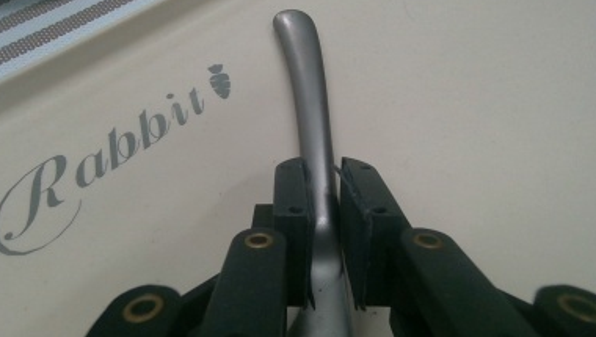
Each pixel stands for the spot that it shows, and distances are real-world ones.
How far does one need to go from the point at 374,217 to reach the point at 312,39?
0.097 meters

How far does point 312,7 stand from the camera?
167 mm

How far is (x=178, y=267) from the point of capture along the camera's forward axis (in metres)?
0.105

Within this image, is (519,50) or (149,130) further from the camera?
(519,50)

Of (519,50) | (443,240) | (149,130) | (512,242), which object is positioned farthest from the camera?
(519,50)

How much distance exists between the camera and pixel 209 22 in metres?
0.161

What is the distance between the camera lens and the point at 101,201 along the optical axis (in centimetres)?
11.5

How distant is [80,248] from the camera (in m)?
0.107

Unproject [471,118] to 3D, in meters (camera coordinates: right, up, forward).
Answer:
(0.067, 0.020, 0.134)

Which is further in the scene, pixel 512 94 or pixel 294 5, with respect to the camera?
pixel 294 5

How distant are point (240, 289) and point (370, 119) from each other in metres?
0.094

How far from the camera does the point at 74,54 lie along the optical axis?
0.139 m

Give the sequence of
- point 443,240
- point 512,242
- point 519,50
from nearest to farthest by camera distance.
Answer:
1. point 443,240
2. point 512,242
3. point 519,50

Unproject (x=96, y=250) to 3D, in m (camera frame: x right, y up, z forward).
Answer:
(-0.065, -0.026, 0.107)

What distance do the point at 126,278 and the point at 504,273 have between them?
0.379 ft

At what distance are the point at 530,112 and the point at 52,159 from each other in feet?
0.606

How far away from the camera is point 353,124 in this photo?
0.433ft

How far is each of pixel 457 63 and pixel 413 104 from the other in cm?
3.2

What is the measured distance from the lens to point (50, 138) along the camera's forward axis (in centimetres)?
12.8

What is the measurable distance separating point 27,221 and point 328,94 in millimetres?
116

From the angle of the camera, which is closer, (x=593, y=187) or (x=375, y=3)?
(x=593, y=187)

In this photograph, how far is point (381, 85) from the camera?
142 millimetres

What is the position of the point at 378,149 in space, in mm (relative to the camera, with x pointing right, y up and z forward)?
(30, 7, 126)
